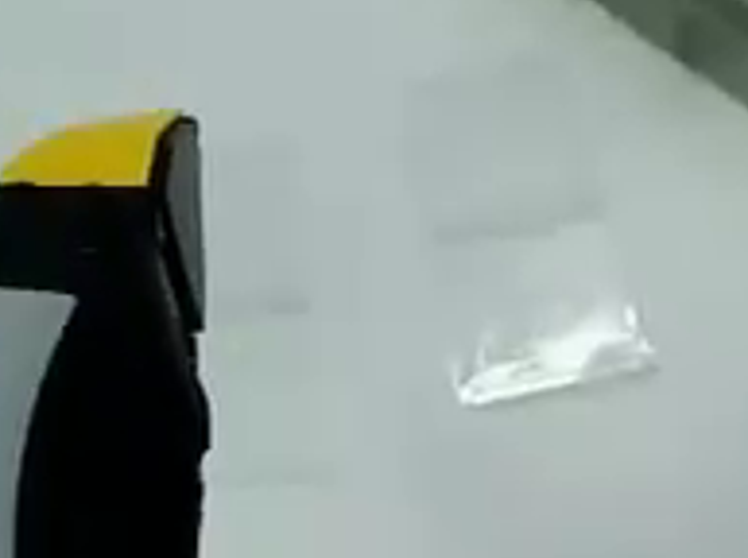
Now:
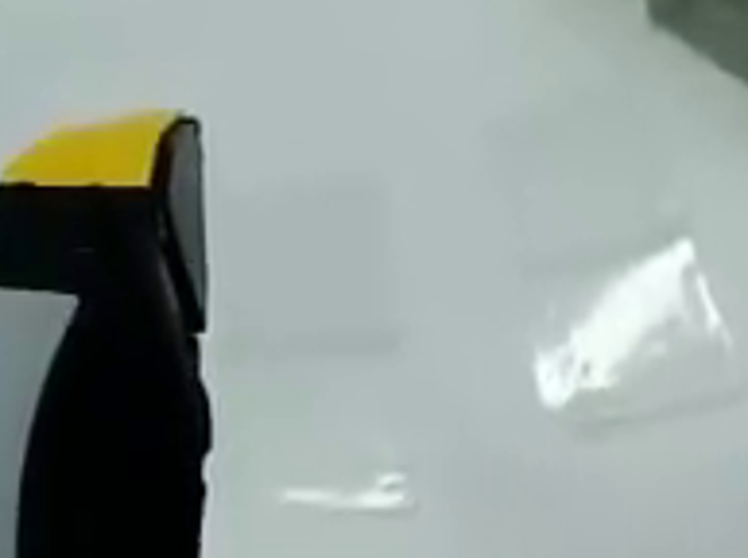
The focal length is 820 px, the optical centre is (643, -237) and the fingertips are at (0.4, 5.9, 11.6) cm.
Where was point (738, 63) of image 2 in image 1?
[659, 33]
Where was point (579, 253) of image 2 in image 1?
[497, 224]
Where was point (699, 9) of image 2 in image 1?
out of view
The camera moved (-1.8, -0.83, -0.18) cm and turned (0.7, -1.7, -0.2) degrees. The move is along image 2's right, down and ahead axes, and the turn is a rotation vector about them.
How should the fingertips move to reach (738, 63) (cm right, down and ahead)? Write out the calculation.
In image 1: (659, 33)
Lens distortion: too large to triangulate
Depth by eye: about 25.5 cm
Right of the camera: about 3.1 cm
Down from the camera: about 9.9 cm
From the fingertips = (right, down, depth) - fingertips = (3.1, 9.9, 25.5) - (0.4, 5.9, 11.6) = (2.7, 4.0, 13.9) cm
If I closed now, would that point be between the fingertips? no
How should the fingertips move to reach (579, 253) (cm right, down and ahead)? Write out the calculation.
In image 1: (497, 224)
Lens distortion: too large to triangulate
Depth by eye: about 20.2 cm
Right of the camera: about -1.8 cm
Down from the camera: about 13.9 cm
From the fingertips = (right, down, depth) - fingertips = (-1.8, 13.9, 20.2) - (0.4, 5.9, 11.6) = (-2.2, 8.0, 8.6) cm
If I closed now, would that point be between the fingertips? no
